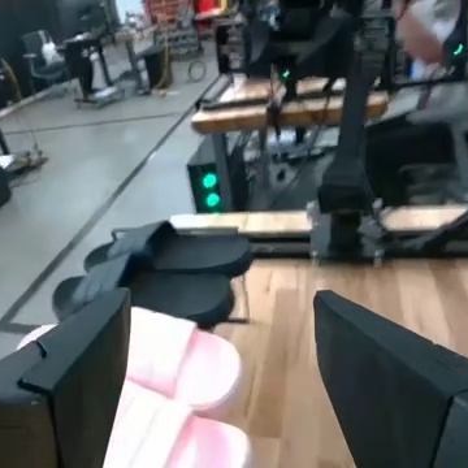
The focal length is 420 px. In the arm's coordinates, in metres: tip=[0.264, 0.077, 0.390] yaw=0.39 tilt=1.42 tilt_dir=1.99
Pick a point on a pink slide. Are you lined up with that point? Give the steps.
Pink slide: pixel (185, 362)
Going straight down, the gripper lands: below the picture
Error right in the picture ~ -0.061 m
Error up in the picture ~ 0.202 m
Picture right, in the arm's axes = (cos(yaw), sin(yaw)) = (cos(0.39), sin(0.39)) = (0.925, 0.380)
Picture up, in the arm's axes = (-sin(yaw), cos(yaw)) = (-0.380, 0.925)
Move = error right * picture right + error up * picture up = -0.061 * (0.925, 0.380) + 0.202 * (-0.380, 0.925) = (-0.133, 0.164) m
New position = tip + move = (0.264, 0.077) + (-0.133, 0.164) = (0.131, 0.241) m
Length of the move = sqrt((-0.133)**2 + 0.164**2) = 0.211 m
Lined up (within 0.02 m)? 0.211 >= 0.02, so no
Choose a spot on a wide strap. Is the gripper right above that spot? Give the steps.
Wide strap: pixel (163, 332)
Going straight down, the gripper lands: below the picture
Error right in the picture ~ -0.080 m
Error up in the picture ~ 0.233 m
Picture right, in the arm's axes = (cos(yaw), sin(yaw)) = (cos(0.39), sin(0.39)) = (0.925, 0.380)
Picture up, in the arm's axes = (-sin(yaw), cos(yaw)) = (-0.380, 0.925)
Move = error right * picture right + error up * picture up = -0.080 * (0.925, 0.380) + 0.233 * (-0.380, 0.925) = (-0.163, 0.185) m
New position = tip + move = (0.264, 0.077) + (-0.163, 0.185) = (0.101, 0.262) m
Length of the move = sqrt((-0.163)**2 + 0.185**2) = 0.247 m
Lined up (within 0.02 m)? 0.247 >= 0.02, so no
